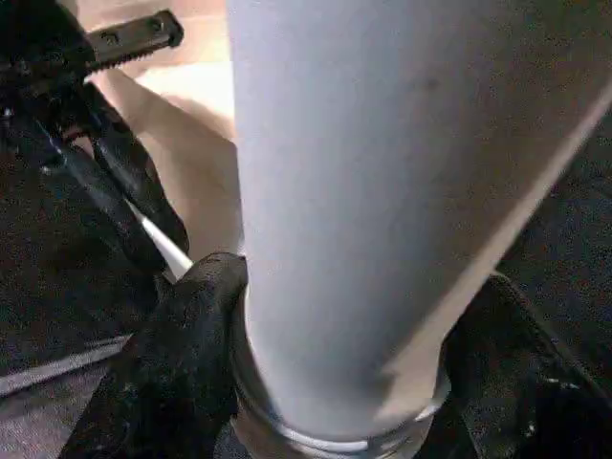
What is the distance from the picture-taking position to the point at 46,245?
8.22 inches

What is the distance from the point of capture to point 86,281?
0.639 feet

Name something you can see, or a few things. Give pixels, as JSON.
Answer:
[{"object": "threaded collar", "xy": [330, 445]}]
